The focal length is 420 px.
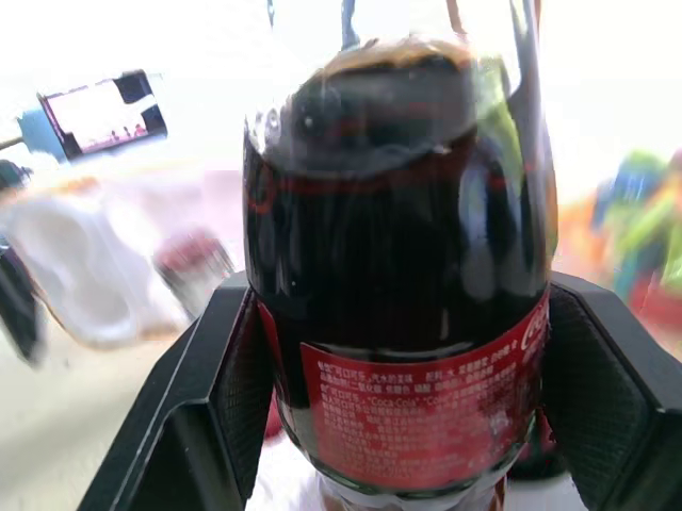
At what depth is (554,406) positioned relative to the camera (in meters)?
0.071

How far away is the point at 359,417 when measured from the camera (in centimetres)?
6.3

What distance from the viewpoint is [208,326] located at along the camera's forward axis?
0.224ft

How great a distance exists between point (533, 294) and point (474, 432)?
0.076 ft

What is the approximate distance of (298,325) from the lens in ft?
0.204

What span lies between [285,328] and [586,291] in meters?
0.052

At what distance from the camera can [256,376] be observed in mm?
71

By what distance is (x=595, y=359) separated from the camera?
6.4cm

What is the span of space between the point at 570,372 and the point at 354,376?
0.120 ft

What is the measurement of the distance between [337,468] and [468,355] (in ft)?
0.104

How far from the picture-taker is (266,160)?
6.2 cm

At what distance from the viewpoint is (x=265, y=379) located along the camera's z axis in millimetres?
75

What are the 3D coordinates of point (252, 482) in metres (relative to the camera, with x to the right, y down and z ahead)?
(-0.014, 0.038, 0.070)

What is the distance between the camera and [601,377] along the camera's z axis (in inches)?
2.44

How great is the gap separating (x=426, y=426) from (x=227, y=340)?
0.033 meters

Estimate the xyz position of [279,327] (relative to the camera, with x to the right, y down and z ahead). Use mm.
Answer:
(-9, 11, 65)

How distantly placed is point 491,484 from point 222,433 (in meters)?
0.050

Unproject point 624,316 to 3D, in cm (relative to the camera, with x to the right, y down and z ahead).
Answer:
(4.6, 1.0, 6.6)
